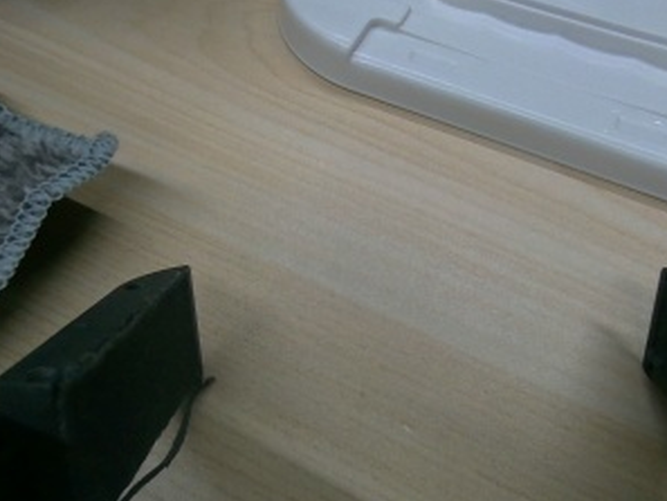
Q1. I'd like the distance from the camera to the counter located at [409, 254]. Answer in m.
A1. 0.109

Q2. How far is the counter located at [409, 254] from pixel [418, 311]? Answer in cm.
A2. 1.4

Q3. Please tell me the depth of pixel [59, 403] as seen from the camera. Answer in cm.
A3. 5.5

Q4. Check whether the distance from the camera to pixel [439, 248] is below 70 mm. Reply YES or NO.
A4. NO

